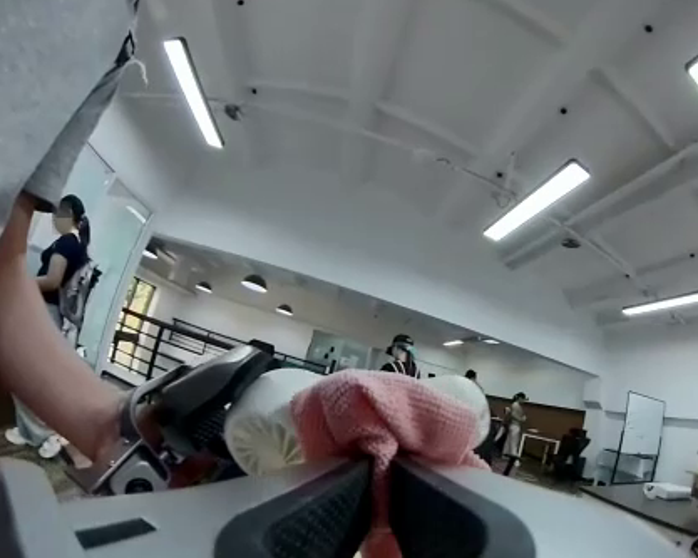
Now find how far the spot at pixel column 526, row 151 is from the spot at pixel column 568, row 473. Give it in m. Roughly is fine.
4.9
Does the camera see the spot at pixel column 464, row 114 from a shorter distance than the spot at pixel column 263, row 334?
Yes
quick check: the spot at pixel column 188, row 232 or the spot at pixel column 521, row 215 closer to cam?
spot at pixel column 521, row 215
Depth of the spot at pixel column 526, row 151 from the viewer (m)? Roughly is fine.
2.3
am i right that the spot at pixel column 568, row 292 is further from camera than the spot at pixel column 568, row 473
Yes
